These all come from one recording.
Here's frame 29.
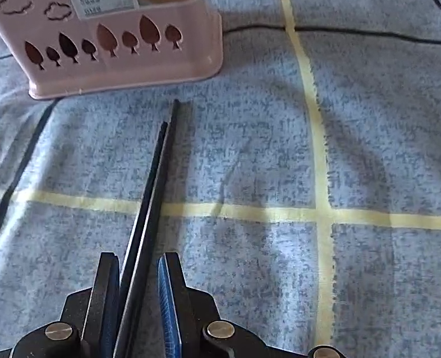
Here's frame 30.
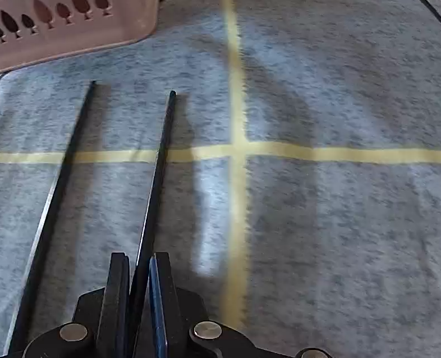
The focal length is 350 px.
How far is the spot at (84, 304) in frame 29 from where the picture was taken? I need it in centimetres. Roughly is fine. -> 9 cm
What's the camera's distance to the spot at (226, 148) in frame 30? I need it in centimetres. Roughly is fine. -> 15 cm
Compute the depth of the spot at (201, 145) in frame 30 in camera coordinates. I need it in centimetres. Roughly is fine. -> 15 cm
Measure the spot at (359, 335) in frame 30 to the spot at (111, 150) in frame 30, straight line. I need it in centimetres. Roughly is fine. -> 13 cm
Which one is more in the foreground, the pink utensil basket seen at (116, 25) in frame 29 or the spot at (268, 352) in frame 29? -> the spot at (268, 352) in frame 29
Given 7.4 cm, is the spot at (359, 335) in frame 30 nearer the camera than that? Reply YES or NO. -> NO
